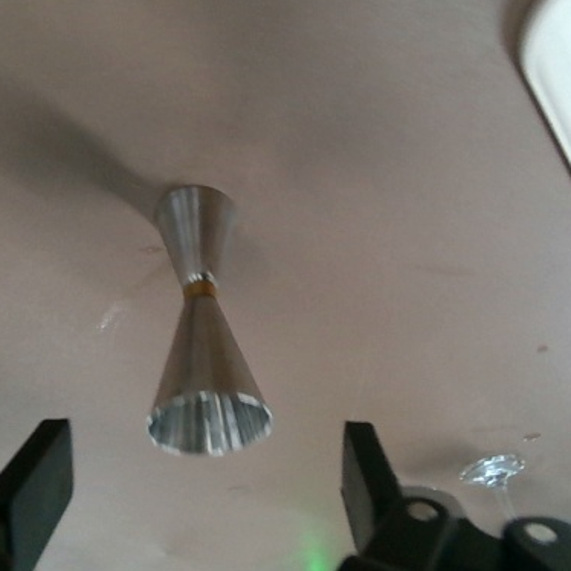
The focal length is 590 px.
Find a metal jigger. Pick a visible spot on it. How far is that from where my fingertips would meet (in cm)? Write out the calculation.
Where the fingertips would meet: at (205, 466), depth ≈ 16.4 cm
Metal jigger: at (199, 330), depth ≈ 24.5 cm
Ahead = object depth - fingertip depth = 24.5 - 16.4 = 8.1 cm
Right of the fingertips ≈ -0.8 cm
Down from the fingertips ≈ -2.6 cm
Distance = √(ahead² + right² + down²) = √(8.1² + (-0.8)² + (-2.6)²) = 8.5 cm
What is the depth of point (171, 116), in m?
0.26
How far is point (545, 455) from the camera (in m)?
0.62
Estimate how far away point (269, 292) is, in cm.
35.3
